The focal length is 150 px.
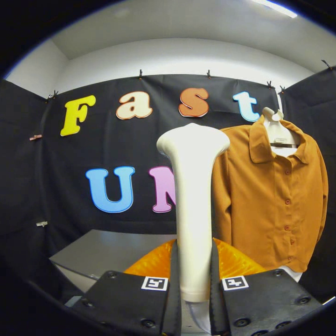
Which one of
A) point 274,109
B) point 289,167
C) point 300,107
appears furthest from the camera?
point 274,109

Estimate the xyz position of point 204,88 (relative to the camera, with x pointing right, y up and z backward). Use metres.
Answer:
(0.234, 0.671, -0.944)

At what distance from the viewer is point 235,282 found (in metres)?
0.05

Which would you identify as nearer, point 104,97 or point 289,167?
point 289,167

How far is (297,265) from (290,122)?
1213mm

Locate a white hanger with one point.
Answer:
(277, 128)

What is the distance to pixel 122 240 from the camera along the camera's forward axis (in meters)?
0.48

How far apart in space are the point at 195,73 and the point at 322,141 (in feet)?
3.54

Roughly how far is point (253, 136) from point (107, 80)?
1.12 meters

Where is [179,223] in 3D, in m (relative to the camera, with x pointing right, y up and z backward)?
(0.009, -0.055, -0.125)

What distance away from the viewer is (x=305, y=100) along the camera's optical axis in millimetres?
678

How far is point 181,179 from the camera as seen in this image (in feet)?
0.46

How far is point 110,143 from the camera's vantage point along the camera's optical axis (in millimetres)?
874

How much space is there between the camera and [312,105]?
2.017ft

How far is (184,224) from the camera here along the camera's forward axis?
4.76 inches

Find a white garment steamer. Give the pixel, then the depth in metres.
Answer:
(193, 205), 0.126 metres

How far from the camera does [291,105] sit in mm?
868

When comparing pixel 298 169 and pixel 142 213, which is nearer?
pixel 298 169

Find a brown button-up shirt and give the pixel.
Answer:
(273, 196)

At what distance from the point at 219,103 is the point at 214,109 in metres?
0.07
